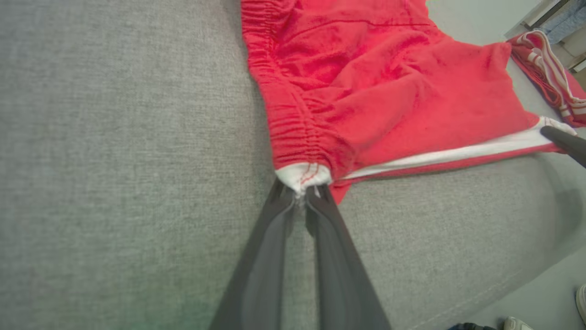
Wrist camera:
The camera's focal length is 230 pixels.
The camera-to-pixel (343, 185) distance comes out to 12.4 centimeters.
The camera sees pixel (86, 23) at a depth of 11.0 centimeters.
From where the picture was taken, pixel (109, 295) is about 7.7 centimeters away.
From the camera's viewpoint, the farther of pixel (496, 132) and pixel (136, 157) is pixel (496, 132).
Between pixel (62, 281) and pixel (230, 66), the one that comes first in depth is pixel (62, 281).
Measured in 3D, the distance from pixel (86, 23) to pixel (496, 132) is 29.5 centimeters.
